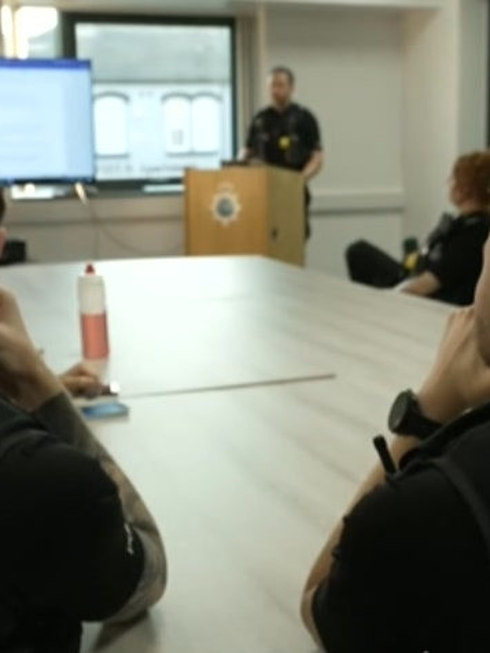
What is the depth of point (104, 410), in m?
1.988
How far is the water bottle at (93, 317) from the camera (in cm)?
250.8
